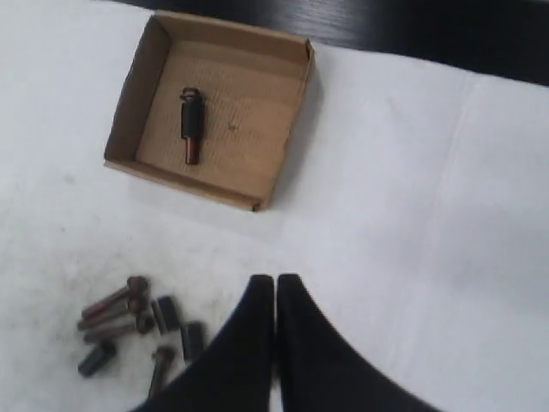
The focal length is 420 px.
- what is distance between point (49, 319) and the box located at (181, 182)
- approx 8.1 in
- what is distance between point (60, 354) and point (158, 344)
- approx 4.2 in
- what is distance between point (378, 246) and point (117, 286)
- approx 10.1 in
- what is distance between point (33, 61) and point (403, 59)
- approx 15.6 in
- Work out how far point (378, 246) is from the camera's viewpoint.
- 14.4 in from the camera.
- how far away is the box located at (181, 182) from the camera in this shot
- It's about 15.2 in away.
